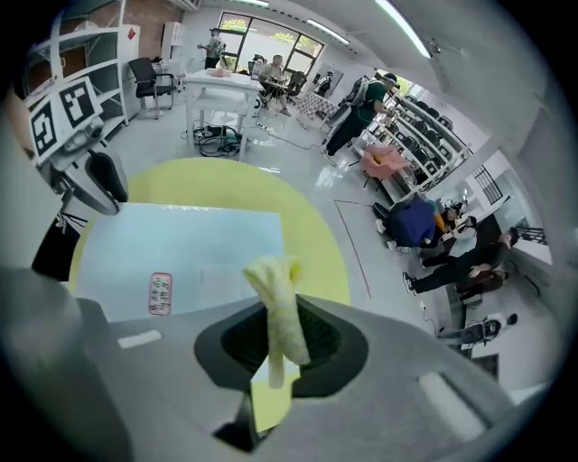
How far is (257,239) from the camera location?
202mm

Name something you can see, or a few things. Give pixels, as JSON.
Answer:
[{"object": "cloth", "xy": [276, 290]}]

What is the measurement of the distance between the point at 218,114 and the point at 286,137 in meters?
1.302

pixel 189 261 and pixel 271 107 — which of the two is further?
pixel 271 107

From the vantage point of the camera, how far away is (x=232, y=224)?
0.650 ft

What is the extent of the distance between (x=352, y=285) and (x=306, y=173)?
1.448 m

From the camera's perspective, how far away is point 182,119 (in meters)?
1.422

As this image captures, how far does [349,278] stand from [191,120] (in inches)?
78.08

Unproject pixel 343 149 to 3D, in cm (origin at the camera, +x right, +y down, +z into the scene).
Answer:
(143.5, -194.0, 295.9)

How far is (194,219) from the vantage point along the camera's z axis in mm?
179

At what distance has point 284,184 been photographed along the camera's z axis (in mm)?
366

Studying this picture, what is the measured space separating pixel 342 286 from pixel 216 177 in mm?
393

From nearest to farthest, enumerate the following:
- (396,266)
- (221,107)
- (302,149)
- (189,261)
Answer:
(189,261), (221,107), (396,266), (302,149)

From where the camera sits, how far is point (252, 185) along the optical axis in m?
0.323

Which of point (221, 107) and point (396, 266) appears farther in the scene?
point (396, 266)

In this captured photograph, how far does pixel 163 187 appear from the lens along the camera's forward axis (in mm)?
233

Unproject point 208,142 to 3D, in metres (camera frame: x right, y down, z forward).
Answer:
(-0.939, -1.038, 1.365)

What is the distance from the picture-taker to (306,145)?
2.214 m
